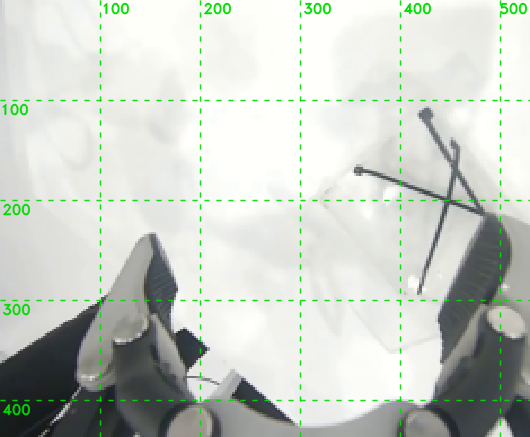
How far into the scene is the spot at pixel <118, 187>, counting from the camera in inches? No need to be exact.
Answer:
12 in.
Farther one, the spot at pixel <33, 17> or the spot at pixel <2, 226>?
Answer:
The spot at pixel <2, 226>.
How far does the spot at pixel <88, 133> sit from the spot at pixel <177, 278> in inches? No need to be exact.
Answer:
6 in.
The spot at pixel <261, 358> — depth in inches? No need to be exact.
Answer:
11 in.
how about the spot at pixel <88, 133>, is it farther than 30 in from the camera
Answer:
No.
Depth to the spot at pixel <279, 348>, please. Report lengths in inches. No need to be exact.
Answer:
11 in.
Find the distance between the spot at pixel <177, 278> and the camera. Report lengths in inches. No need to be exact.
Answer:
12 in.
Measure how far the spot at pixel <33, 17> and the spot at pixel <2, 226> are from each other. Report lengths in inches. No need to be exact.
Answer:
96 in.
